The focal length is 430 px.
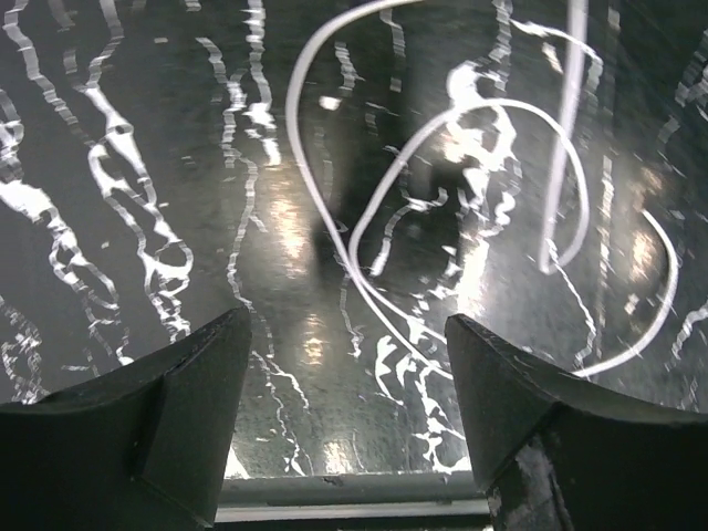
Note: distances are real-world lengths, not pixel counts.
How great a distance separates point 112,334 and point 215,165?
111mm

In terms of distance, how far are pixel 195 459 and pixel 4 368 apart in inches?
8.48

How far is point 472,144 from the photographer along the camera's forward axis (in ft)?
0.60

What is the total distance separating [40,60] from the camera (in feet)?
0.62

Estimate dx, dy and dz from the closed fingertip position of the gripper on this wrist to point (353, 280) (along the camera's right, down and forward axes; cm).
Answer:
(0.1, -1.4, 5.7)

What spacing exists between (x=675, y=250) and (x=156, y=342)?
0.25 meters

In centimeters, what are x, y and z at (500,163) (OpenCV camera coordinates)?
(6.2, -4.5, 18.4)

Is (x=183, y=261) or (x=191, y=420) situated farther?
(x=183, y=261)

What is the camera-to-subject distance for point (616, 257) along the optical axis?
191mm

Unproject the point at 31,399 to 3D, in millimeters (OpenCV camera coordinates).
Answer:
(-189, 76, 248)

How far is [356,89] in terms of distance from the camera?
180 millimetres

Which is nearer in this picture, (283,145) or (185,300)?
(283,145)

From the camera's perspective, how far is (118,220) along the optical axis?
0.21 metres

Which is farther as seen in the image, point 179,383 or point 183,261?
point 183,261

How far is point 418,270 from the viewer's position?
7.95 inches

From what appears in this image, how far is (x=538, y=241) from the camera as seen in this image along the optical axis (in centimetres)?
19.3

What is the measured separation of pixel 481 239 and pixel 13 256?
0.770 feet

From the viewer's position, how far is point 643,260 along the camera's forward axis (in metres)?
0.19

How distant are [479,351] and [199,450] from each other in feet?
0.25

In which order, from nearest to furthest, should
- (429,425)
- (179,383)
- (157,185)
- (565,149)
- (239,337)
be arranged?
(179,383) → (239,337) → (565,149) → (157,185) → (429,425)

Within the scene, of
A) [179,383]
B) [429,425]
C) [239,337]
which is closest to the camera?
[179,383]

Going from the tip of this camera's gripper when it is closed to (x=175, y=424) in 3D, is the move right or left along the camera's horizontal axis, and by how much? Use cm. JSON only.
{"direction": "left", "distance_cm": 3.6}

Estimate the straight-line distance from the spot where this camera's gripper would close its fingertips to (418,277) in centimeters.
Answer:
6.4

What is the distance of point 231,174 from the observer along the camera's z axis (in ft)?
0.64

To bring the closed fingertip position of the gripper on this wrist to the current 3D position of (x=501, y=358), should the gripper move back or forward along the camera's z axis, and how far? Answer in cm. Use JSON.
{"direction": "back", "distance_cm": 4.8}

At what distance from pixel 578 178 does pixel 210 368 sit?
164 mm

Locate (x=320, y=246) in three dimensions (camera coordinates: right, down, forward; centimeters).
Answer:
(-1.7, -1.1, 20.3)
